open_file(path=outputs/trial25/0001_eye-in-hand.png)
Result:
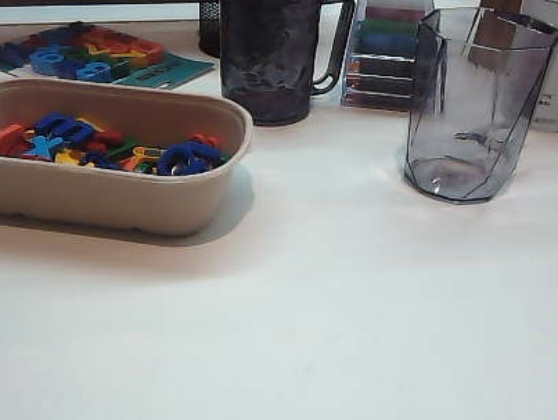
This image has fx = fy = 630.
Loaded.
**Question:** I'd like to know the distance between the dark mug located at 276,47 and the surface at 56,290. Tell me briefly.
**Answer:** About 9.5 in apart.

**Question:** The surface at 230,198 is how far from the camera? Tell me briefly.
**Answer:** That's 15.7 in.

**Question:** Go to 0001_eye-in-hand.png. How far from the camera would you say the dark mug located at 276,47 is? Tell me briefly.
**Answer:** Estimated at 18.1 in.

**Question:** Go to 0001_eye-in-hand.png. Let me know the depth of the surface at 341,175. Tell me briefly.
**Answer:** Looks like 17.1 in.

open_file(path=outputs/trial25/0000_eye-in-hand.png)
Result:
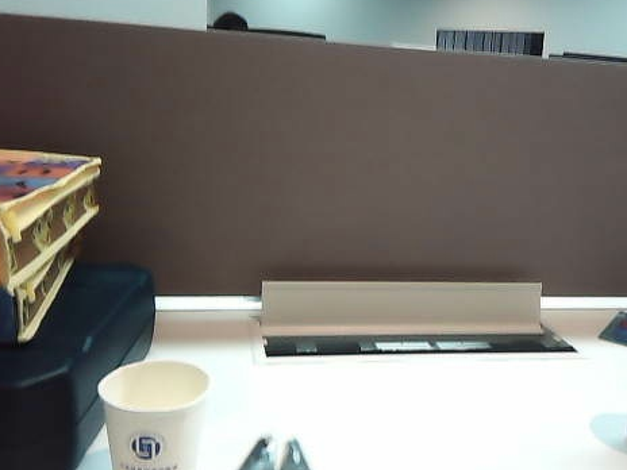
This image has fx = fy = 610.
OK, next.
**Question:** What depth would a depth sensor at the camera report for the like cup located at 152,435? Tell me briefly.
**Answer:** The depth is 15.9 in.

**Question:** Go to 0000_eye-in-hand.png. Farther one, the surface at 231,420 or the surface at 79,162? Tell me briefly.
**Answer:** The surface at 79,162 is further away.

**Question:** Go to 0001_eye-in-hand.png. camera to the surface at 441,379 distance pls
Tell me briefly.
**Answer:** About 11.1 in.

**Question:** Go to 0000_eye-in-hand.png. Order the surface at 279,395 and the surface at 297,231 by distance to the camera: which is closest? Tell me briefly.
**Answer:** the surface at 279,395

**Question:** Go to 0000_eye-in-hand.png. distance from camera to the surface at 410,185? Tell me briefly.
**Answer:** It's roughly 30.2 in from the lens.

